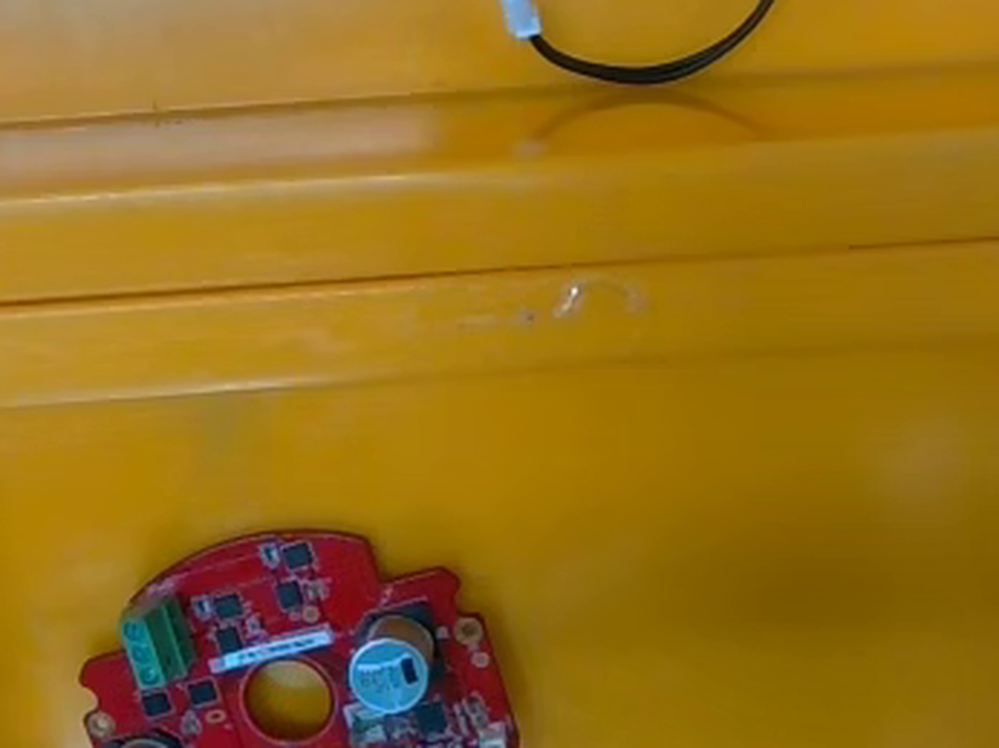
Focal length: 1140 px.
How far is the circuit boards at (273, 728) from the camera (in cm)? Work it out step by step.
Physical span ≈ 9.3 cm
Opposite edges: (91, 740), (509, 714)
Span in pixels = √((509 - 91)² + (740 - 714)²) = 419 px
Distance from the camera = focal length × physical span / span in pixels = 1140 × 9.3 / 419 = 25.3 cm
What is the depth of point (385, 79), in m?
0.210
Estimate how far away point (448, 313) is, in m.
0.159
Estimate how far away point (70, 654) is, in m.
0.249
